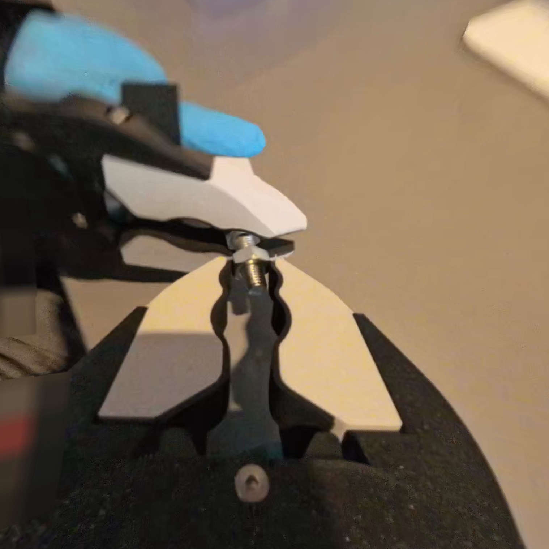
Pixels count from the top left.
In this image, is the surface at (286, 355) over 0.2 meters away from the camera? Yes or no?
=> no
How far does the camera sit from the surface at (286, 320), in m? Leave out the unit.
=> 0.092
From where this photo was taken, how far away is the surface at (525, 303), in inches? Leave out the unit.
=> 7.3
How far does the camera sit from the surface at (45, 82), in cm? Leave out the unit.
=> 10.5
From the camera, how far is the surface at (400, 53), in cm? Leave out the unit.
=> 29.6
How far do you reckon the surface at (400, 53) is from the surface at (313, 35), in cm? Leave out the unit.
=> 8.6
